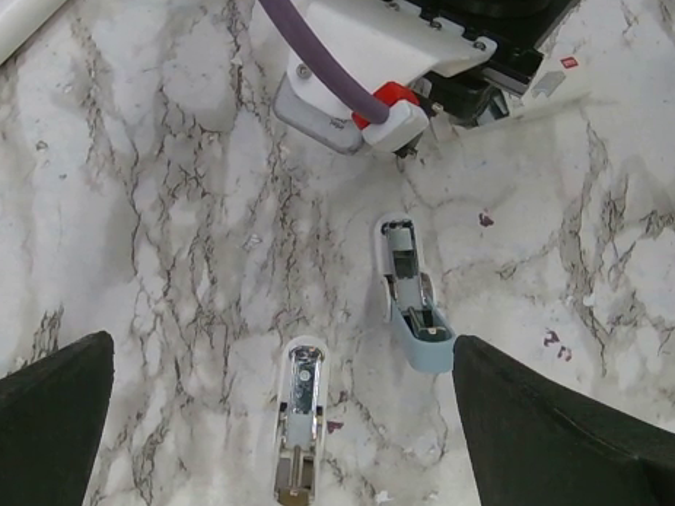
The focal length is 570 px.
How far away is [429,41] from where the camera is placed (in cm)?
21.3

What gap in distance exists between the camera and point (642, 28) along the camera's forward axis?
1.307ft

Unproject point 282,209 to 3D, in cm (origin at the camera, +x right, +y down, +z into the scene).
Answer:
(-3.4, -2.6, 34.7)

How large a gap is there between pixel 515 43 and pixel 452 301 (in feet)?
0.504

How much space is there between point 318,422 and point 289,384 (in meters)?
0.026

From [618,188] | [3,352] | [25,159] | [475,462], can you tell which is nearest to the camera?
[475,462]

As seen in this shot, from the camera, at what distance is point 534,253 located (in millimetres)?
351

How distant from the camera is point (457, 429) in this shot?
32.0 centimetres

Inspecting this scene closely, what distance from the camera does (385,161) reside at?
0.360 meters

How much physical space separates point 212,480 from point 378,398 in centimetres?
10.2

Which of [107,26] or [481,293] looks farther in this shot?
[107,26]

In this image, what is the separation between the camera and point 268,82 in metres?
0.369

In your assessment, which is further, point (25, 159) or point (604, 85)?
point (604, 85)

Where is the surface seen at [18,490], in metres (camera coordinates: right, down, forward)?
(-0.056, 0.042, 0.096)

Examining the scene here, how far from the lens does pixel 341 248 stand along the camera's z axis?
0.343 meters

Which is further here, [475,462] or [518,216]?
[518,216]

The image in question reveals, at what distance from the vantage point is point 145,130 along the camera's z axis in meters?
0.354

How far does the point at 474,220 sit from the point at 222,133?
0.165 metres

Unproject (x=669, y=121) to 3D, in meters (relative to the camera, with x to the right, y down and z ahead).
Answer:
(0.214, -0.084, 0.381)

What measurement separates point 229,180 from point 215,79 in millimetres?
70

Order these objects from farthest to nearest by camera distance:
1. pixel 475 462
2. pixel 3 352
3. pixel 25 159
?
pixel 25 159, pixel 3 352, pixel 475 462

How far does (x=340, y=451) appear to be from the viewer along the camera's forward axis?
312mm

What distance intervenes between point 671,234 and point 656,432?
0.318m
